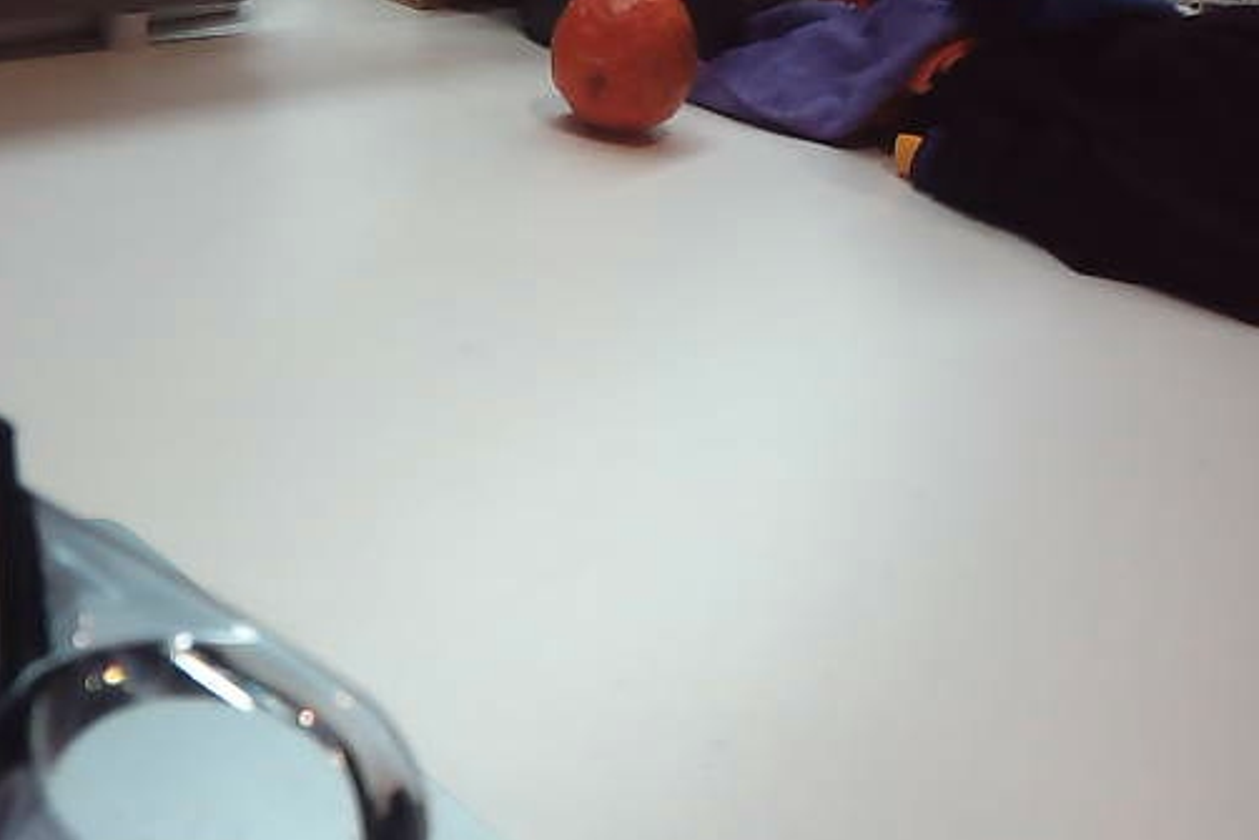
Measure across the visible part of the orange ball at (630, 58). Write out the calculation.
True size ~ 7.6 cm
Endpoints: (550, 58), (695, 58)
Size in the image = 695 - 550 = 145 px
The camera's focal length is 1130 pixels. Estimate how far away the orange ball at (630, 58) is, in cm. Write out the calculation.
Distance = focal length * true size / size in the image = 1130 * 7.6 / 145 = 59.2 cm
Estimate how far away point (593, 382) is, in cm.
38.5
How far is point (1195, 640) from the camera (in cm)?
31.3
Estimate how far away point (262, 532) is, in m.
0.292
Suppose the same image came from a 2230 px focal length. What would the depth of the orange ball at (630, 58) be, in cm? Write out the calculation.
Distance = focal length * true size / size in the image = 2230 * 7.6 / 145 = 116.9 cm
